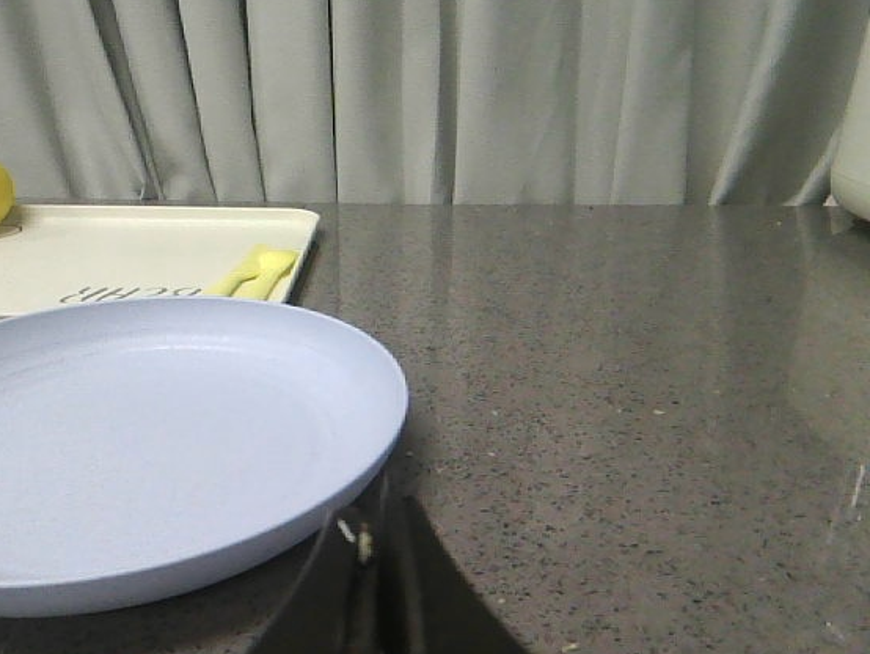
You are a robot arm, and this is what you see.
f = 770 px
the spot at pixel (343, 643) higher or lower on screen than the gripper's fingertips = lower
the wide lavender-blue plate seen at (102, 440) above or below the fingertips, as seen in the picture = above
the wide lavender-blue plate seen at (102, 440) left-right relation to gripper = left
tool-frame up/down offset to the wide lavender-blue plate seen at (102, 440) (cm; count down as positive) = 8
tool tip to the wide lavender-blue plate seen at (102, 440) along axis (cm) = 20
